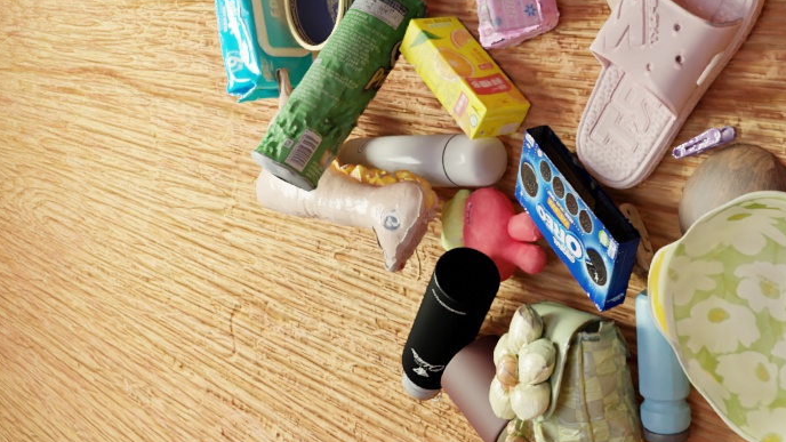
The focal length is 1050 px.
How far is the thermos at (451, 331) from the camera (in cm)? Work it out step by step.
Edge pixels: (477, 250), (419, 399)
True size parallel to the image plane ≈ 15.6 cm
Apparent size = √((477 - 419)² + (399 - 250)²) = 160 px
Distance from the camera = focal length × true size / apparent size = 1050 × 15.6 / 160 = 102.4 cm
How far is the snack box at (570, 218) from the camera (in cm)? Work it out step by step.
Edge pixels: (522, 146), (628, 286)
True size parallel to the image plane ≈ 14.9 cm
Apparent size = √((628 - 522)² + (286 - 146)²) = 176 px
Distance from the camera = focal length × true size / apparent size = 1050 × 14.9 / 176 = 88.9 cm
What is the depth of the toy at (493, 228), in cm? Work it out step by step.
Edge pixels: (441, 236), (541, 236)
True size parallel to the image plane ≈ 9.4 cm
Apparent size = 541 - 441 = 100 px
Distance from the camera = focal length × true size / apparent size = 1050 × 9.4 / 100 = 98.7 cm
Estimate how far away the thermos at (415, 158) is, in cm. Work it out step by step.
Edge pixels: (337, 159), (508, 159)
True size parallel to the image plane ≈ 17.2 cm
Apparent size = 508 - 337 = 171 px
Distance from the camera = focal length × true size / apparent size = 1050 × 17.2 / 171 = 105.6 cm
